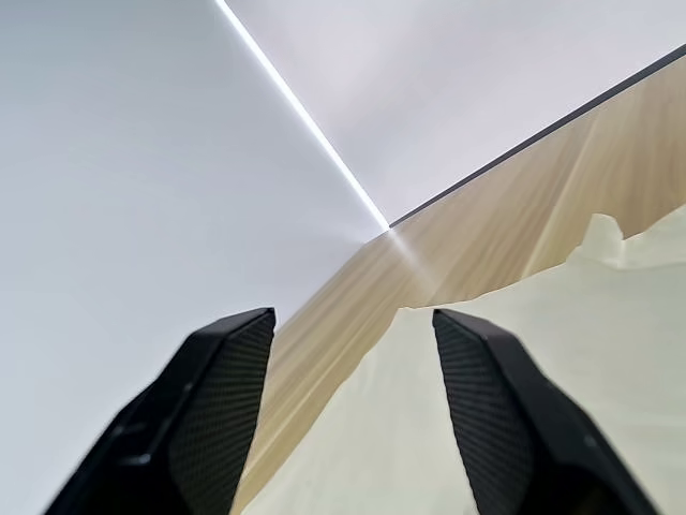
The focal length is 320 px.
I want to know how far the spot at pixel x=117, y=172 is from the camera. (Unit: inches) 25.5
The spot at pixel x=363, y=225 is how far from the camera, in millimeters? 1003
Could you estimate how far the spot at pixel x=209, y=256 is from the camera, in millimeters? 716
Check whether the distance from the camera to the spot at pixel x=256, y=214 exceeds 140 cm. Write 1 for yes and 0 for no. 0
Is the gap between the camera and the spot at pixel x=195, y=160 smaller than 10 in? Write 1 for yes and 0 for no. 0
